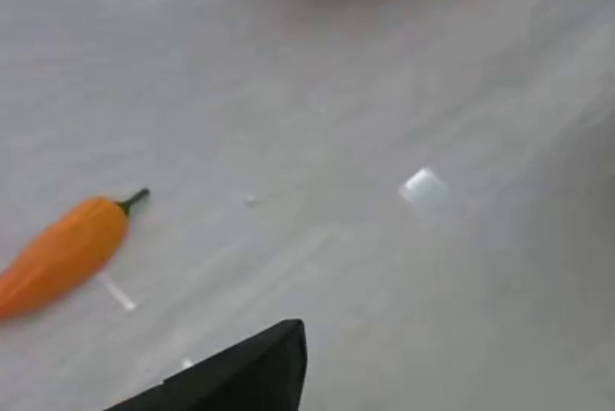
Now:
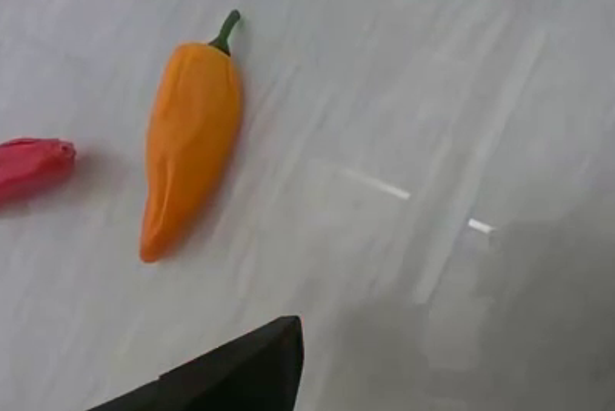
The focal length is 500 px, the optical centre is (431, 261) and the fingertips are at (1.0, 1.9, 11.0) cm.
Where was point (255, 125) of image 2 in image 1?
[115, 269]
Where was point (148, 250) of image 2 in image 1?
out of view
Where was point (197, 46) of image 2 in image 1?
[109, 202]
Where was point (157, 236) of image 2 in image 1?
out of view
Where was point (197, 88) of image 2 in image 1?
[91, 228]
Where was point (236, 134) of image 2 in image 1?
[96, 267]
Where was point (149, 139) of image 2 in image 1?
[33, 244]
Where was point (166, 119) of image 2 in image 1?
[57, 237]
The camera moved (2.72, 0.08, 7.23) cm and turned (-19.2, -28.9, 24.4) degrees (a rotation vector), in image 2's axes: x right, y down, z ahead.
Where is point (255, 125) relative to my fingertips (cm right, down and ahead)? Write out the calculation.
Match in image 1: (115, 269)
Lens distortion: small
Corrected for the turn = (115, 269) rotated by (19.2, 28.9, -24.4) degrees = (387, 175)
Shift in x = 387 - 255 = 132 px
Pixels from centre = 387 - 431 = -44 px
Depth = (focal length * move right - pixels from centre * move ahead) / shift = (500 * 2.72 - (-44) * 7.23) / 132 = (1360 - (-318.12)) / 132 = 1678.12 / 132 = 12.7 cm
Right of the camera = (x - centre x) * depth / focal length = (255 - 431) * 12.7 / 500 = -4.5 cm
Down from the camera = (y - centre y) * depth / focal length = (125 - 261) * 12.7 / 500 = -3.5 cm
Offset = (right, down, depth) - fingertips = (-4.5, -3.5, 12.7) - (1.0, 1.9, 11.0) = (-5.5, -5.4, 1.7) cm
Between the fingers? no
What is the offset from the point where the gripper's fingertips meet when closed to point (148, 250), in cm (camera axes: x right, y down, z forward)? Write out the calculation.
Match in image 1: out of view, so can't triangulate
Depth by eye ≈ 12.6 cm
Right of the camera = (x - centre x) * depth / focal length = (148 - 431) * 12.6 / 500 = -7.1 cm
Down from the camera = (y - centre y) * depth / focal length = (250 - 261) * 12.6 / 500 = -0.3 cm
Offset = (right, down, depth) - fingertips = (-7.1, -0.3, 12.6) - (1.0, 1.9, 11.0) = (-8.1, -2.2, 1.6) cm
Between the fingers? no
